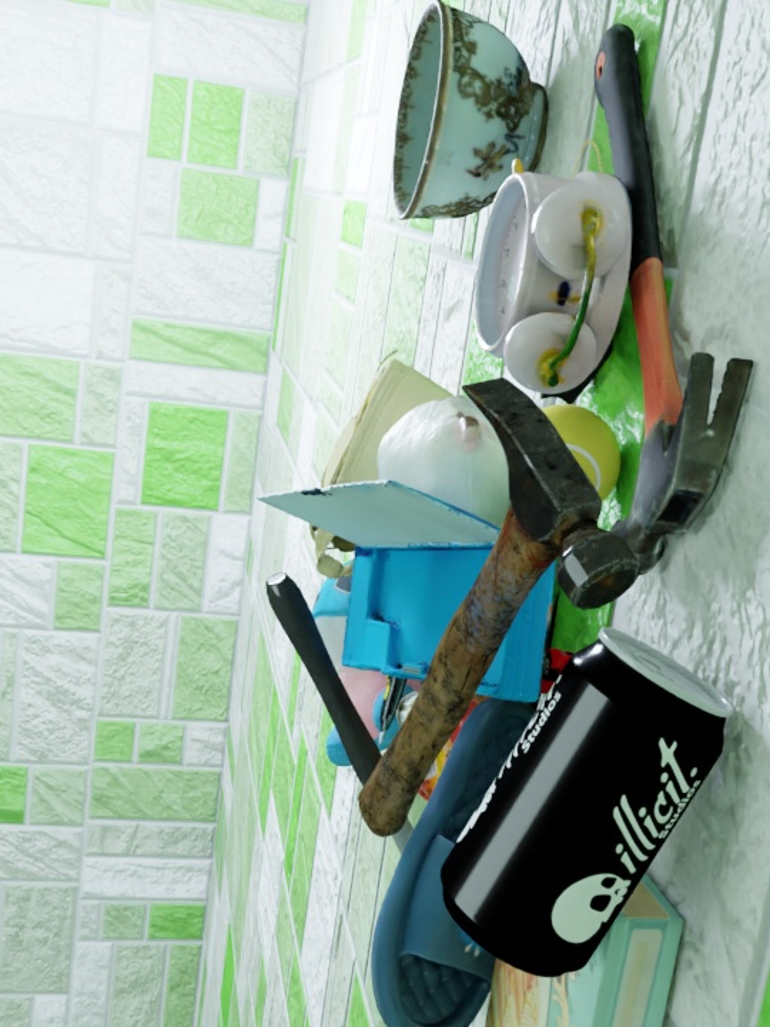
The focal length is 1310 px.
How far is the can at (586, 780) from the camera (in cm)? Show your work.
Opposite edges: (672, 658), (487, 952)
Physical span: about 15.9 cm
Span in pixels = sqrt((672 - 487)^2 + (952 - 658)^2) = 347 px
Distance = focal length * physical span / span in pixels = 1310 * 15.9 / 347 = 60.0 cm
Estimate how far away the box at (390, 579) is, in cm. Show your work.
Opposite edges: (281, 511), (552, 571)
Physical span: about 17.3 cm
Span in pixels = sqrt((552 - 281)^2 + (571 - 511)^2) = 278 px
Distance = focal length * physical span / span in pixels = 1310 * 17.3 / 278 = 81.5 cm
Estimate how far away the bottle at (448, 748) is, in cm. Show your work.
Opposite edges: (479, 695), (420, 799)
Physical span: about 8.6 cm
Span in pixels = sqrt((479 - 420)^2 + (799 - 695)^2) = 120 px
Distance = focal length * physical span / span in pixels = 1310 * 8.6 / 120 = 93.9 cm
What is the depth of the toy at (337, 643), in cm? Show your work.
Opposite edges: (331, 579), (348, 765)
Physical span: about 17.0 cm
Span in pixels = sqrt((348 - 331)^2 + (765 - 579)^2) = 187 px
Distance = focal length * physical span / span in pixels = 1310 * 17.0 / 187 = 119.1 cm
